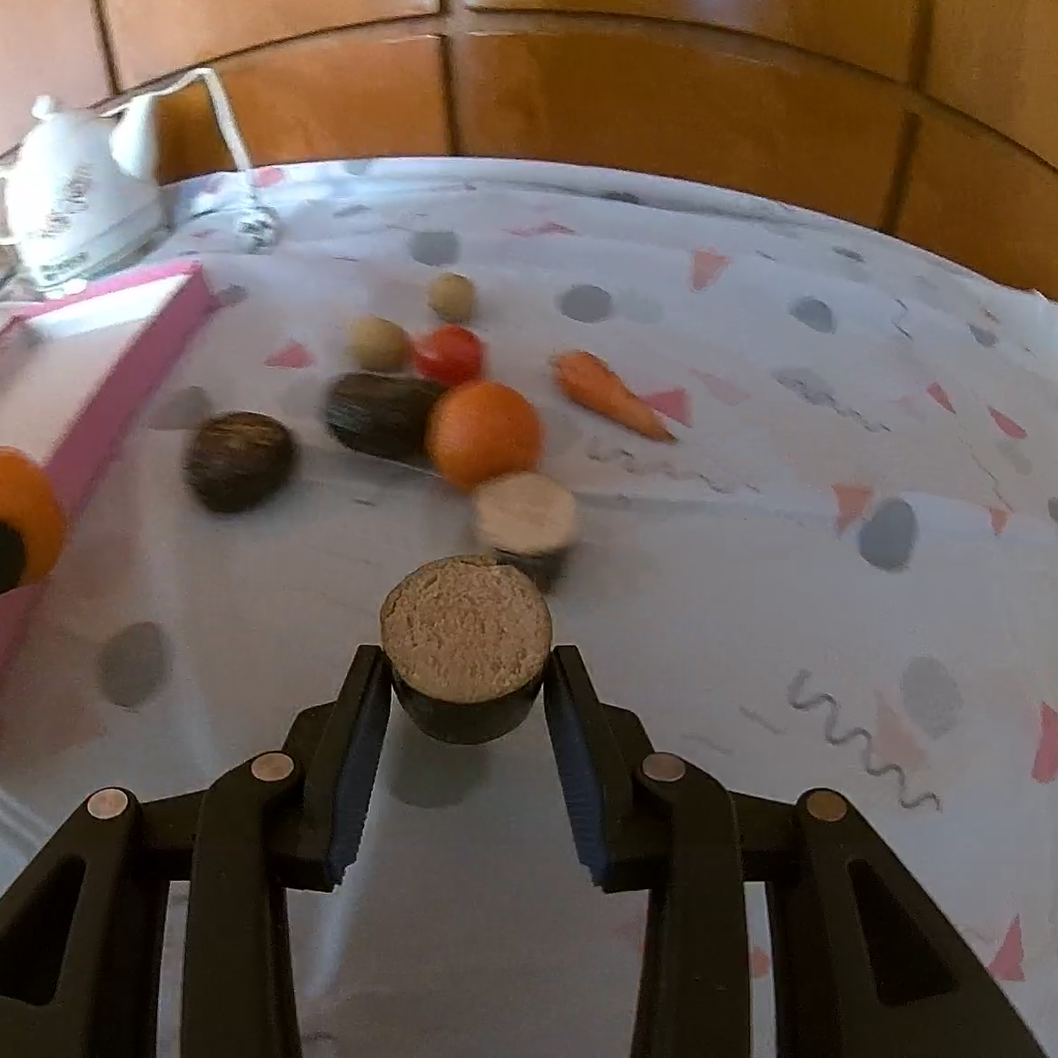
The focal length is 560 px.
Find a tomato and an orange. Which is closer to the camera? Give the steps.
Tomato: pixel (449, 354), depth: about 22.8 cm
Orange: pixel (485, 432), depth: about 18.0 cm
Depths: 18.0 < 22.8
Answer: orange
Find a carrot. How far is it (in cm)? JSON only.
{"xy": [580, 375], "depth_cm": 22.5}
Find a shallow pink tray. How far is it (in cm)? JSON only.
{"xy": [56, 387], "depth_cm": 27.1}
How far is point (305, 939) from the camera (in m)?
0.103
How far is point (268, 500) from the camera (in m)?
0.200
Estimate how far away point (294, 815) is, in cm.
7.0
